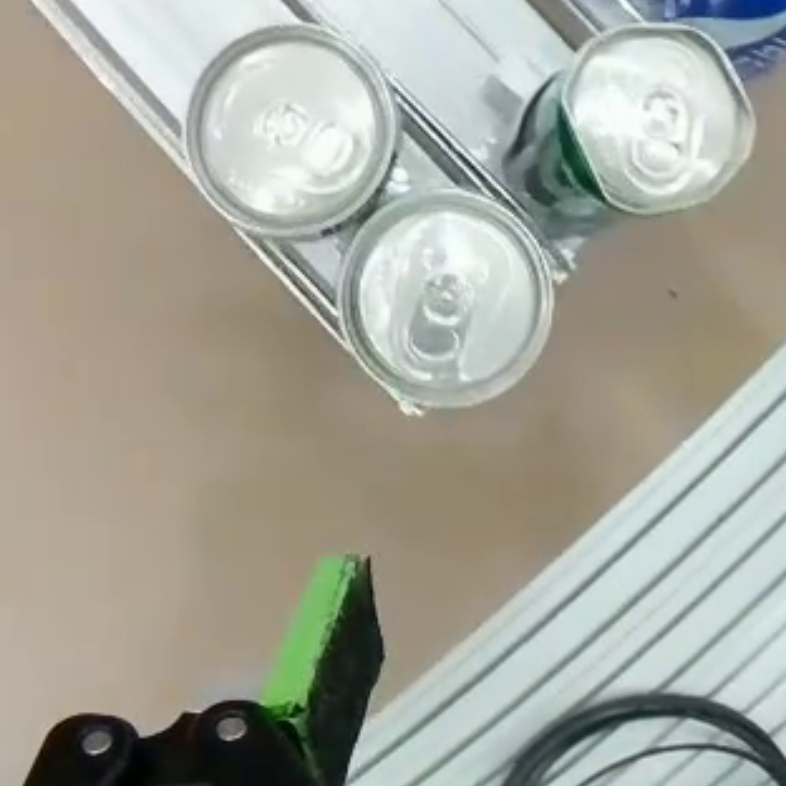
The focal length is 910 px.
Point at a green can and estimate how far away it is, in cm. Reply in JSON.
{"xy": [641, 129], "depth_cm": 23.1}
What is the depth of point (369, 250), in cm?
22.3
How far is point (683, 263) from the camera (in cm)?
38.2
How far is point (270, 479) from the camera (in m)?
0.373
